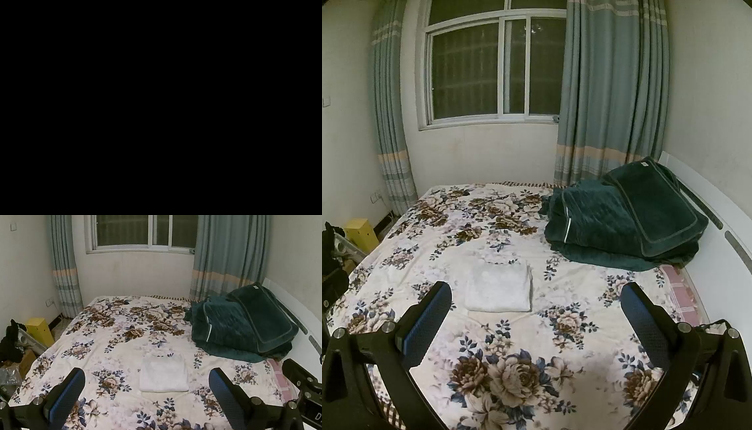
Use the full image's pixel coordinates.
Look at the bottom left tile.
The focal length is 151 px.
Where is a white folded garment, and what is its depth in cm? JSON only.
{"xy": [164, 376], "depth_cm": 75.1}
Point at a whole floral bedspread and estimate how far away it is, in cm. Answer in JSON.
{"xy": [120, 344], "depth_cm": 94.7}
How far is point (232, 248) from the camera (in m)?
1.116
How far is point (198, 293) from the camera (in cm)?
144.0
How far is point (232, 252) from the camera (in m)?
1.134
